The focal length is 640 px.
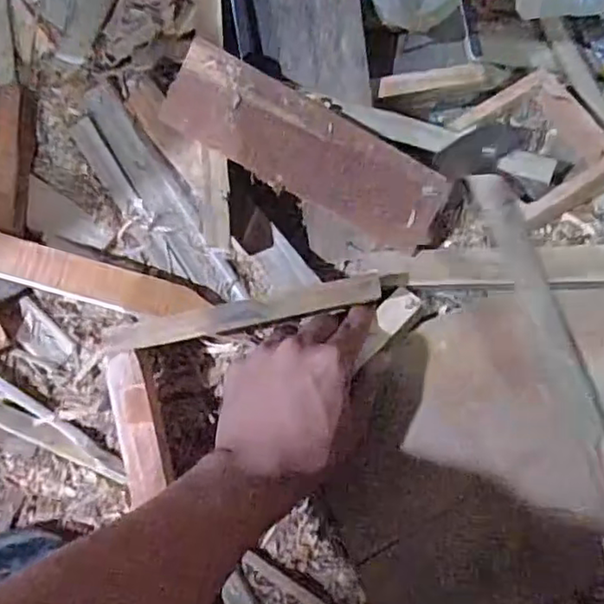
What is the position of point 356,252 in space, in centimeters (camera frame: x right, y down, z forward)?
(4.0, -3.7, 47.8)

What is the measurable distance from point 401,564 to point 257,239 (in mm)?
250

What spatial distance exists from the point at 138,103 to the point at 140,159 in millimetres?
45

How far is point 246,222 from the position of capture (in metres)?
0.46

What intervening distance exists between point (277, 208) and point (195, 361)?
12.8 centimetres

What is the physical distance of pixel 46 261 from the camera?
46.0cm

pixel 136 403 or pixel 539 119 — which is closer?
pixel 136 403

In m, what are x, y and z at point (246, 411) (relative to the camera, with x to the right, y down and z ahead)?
(-0.034, 0.067, 0.390)

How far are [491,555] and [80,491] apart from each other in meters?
0.29

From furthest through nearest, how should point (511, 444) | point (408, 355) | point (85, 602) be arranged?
point (408, 355) → point (511, 444) → point (85, 602)

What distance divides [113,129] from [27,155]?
0.07 metres

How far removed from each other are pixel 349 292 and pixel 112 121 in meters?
0.24

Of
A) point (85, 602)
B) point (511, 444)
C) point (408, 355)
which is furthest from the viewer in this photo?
point (408, 355)

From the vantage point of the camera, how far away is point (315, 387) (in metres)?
0.38

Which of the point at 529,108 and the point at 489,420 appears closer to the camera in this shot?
the point at 489,420

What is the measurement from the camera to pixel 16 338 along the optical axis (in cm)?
48.0

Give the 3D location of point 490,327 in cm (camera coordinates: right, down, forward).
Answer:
(13.1, 1.8, 44.5)

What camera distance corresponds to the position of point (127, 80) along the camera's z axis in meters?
0.52

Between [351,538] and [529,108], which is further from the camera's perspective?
[529,108]

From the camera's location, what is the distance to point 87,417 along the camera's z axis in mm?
463

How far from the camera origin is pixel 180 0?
20.65 inches

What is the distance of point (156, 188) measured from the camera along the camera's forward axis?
500 mm

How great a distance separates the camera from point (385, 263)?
0.47 meters
